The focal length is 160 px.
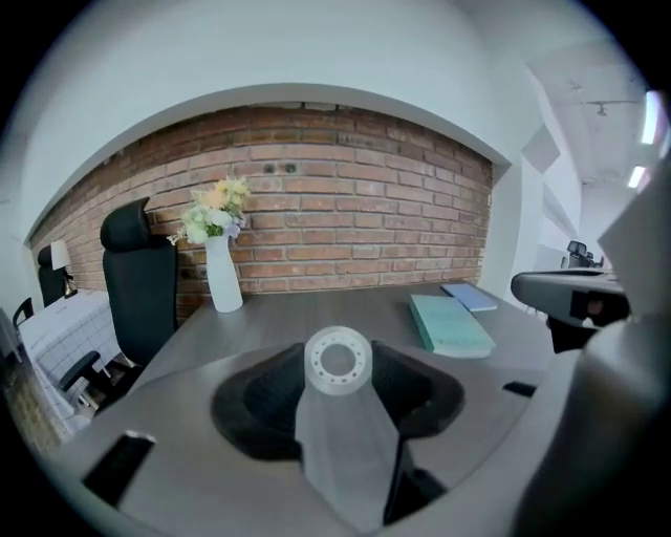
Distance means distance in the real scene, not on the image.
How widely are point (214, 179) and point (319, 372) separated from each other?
0.65m

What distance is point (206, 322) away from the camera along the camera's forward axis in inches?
14.92

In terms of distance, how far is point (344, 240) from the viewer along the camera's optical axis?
584 millimetres

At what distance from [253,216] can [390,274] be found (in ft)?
1.92

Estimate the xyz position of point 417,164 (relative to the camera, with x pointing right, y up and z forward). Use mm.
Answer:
(338, 430, 546)

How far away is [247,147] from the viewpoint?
1.386ft

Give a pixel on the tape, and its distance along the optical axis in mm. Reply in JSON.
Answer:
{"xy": [338, 362], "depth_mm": 298}

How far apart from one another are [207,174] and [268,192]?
247 mm

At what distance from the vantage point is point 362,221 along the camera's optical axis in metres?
0.58

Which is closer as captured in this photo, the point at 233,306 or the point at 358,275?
the point at 233,306

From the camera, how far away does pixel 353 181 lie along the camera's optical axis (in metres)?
0.53

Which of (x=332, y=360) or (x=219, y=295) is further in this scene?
(x=219, y=295)

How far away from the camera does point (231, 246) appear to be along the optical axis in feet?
1.68

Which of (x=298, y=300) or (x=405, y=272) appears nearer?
(x=298, y=300)

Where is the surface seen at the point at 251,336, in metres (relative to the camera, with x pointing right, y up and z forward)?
(-0.216, -0.174, 0.355)

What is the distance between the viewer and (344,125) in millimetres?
456

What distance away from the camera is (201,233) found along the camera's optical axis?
337 millimetres

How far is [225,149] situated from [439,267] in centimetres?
103.5
